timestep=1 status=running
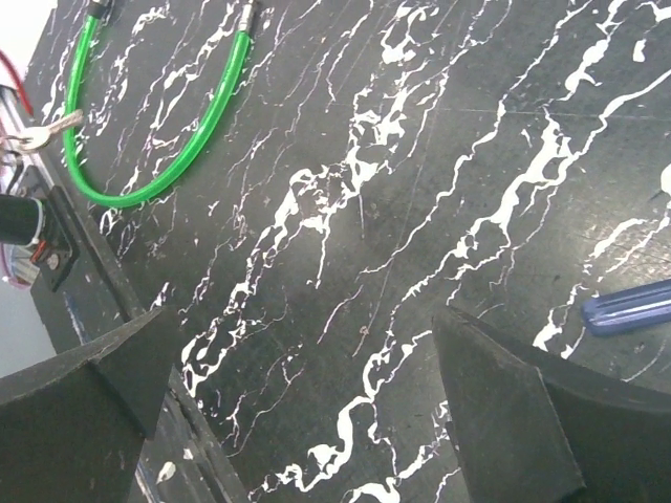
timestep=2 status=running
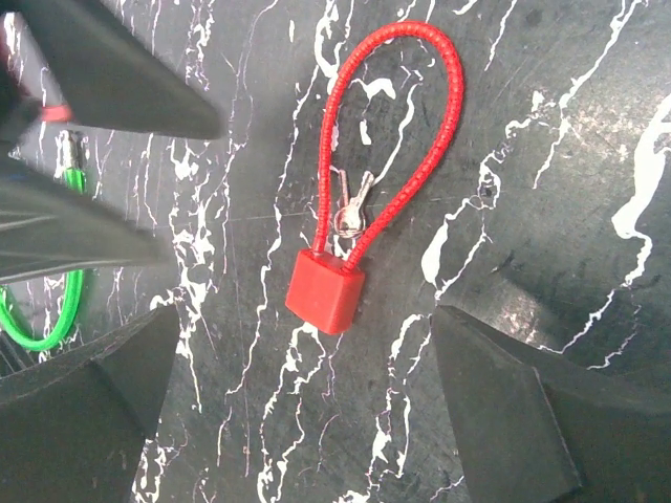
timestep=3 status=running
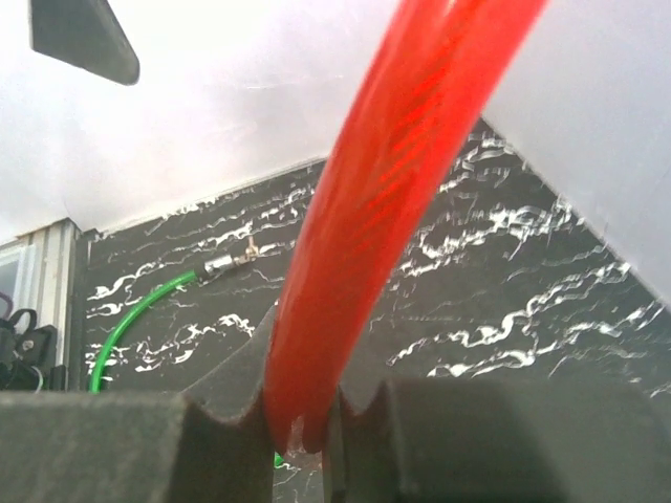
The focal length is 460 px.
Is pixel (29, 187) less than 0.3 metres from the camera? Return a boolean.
false
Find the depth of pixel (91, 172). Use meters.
0.722 metres
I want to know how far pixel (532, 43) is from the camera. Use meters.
0.628 metres
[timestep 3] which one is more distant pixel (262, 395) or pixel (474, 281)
pixel (474, 281)
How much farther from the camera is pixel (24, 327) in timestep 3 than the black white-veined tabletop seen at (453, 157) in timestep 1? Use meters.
0.366 metres
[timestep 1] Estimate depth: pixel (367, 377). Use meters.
0.297 metres
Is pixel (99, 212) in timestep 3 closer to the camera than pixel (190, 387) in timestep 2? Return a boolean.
false
